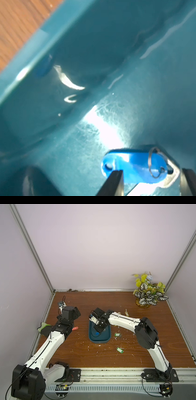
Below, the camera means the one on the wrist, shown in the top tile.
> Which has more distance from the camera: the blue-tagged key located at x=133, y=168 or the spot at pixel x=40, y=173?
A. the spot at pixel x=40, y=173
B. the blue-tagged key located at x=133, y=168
A
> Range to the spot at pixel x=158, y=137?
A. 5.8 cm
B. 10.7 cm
B
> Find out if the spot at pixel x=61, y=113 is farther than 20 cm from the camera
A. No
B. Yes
A
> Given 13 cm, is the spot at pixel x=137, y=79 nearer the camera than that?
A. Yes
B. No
A
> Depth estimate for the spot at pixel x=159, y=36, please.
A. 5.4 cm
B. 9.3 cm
B
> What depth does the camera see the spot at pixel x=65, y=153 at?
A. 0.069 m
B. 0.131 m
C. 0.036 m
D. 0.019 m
B
